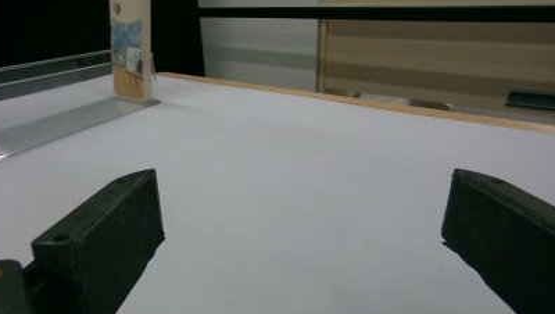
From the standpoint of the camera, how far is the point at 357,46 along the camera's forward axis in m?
1.421

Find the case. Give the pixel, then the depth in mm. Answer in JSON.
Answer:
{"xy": [129, 47], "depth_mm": 433}

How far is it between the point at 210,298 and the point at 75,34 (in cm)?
139.3

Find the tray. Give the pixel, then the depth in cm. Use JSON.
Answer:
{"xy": [57, 122], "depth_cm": 35.0}

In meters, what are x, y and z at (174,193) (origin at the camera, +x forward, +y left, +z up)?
(0.254, 0.088, -0.031)

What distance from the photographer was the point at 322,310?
0.159m

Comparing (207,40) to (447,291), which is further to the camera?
(207,40)

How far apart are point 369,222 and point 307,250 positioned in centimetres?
5.5

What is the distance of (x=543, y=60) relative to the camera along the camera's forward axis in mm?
1118

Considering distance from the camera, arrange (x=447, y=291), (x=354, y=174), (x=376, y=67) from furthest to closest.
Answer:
1. (x=376, y=67)
2. (x=354, y=174)
3. (x=447, y=291)

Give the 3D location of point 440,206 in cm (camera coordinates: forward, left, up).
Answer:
(23.3, -12.6, -3.8)

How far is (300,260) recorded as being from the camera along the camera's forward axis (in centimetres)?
18.9

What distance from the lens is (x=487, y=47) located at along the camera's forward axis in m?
1.181

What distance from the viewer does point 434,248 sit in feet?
0.645

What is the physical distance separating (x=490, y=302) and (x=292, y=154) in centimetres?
19.7

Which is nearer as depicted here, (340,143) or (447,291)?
(447,291)

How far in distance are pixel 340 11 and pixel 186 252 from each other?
1.097 metres

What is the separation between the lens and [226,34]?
169.3 cm

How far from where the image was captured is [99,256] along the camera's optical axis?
6.4 centimetres
